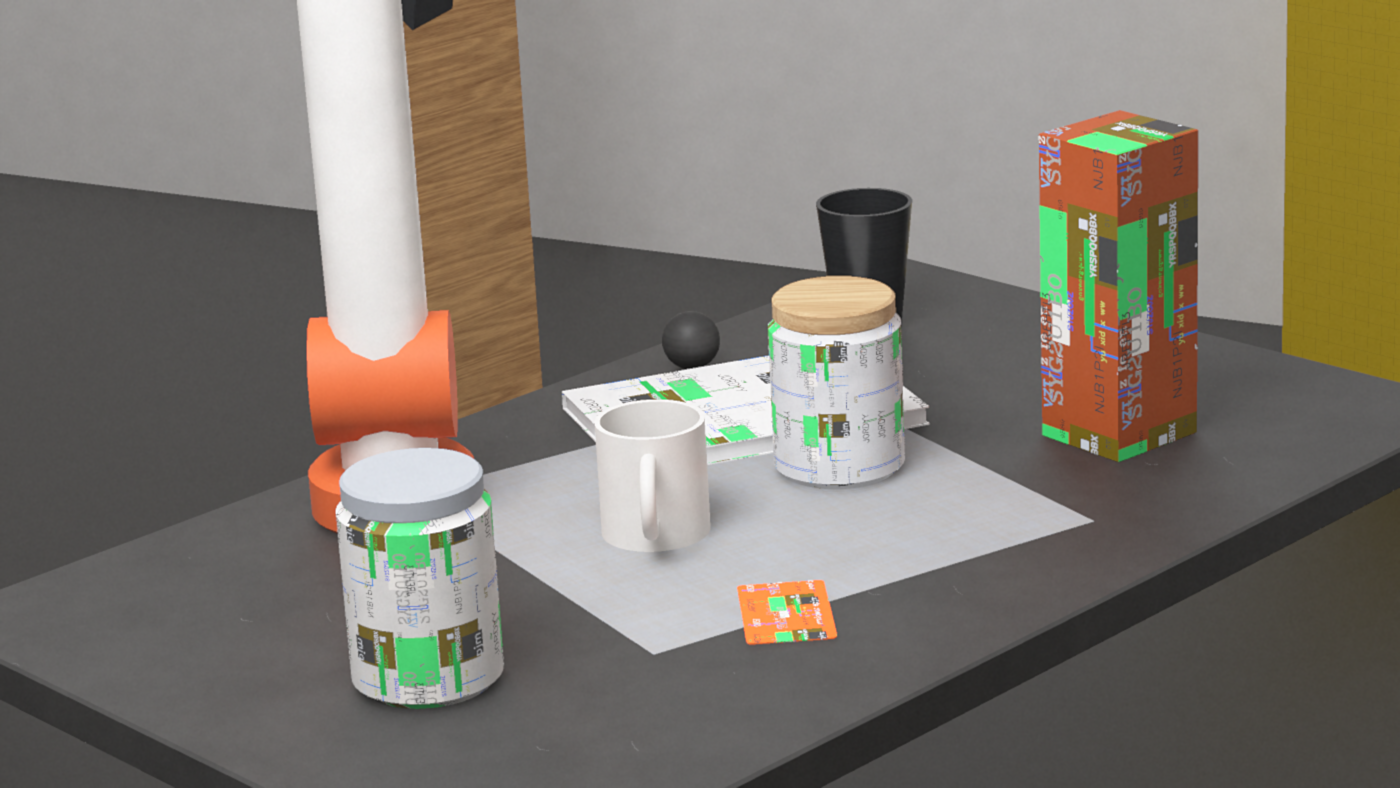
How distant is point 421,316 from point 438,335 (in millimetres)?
17

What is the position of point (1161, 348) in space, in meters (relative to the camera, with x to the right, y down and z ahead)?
(0.308, -0.030, 2.167)

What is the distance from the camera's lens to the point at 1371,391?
89.39 inches

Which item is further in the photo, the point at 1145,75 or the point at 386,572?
the point at 1145,75

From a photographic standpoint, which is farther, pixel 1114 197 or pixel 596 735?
pixel 1114 197

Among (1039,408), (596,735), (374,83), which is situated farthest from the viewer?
(1039,408)

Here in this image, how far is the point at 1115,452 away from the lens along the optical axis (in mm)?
2168

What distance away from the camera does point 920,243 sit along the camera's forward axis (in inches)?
189.37

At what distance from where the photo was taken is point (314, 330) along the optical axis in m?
2.094

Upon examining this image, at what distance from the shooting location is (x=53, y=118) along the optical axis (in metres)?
5.534

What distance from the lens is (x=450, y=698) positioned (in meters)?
1.861

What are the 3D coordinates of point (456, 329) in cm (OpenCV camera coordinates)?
(-29.7, -7.9, 395.5)

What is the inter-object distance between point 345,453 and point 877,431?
13.74 inches

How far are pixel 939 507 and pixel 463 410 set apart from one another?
1.936 m

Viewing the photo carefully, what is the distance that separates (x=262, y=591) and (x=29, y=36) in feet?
11.947

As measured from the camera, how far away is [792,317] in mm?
2115

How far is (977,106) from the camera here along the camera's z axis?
4690 millimetres

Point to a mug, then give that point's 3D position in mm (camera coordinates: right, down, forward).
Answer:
(652, 475), at (-30, 51, 2018)
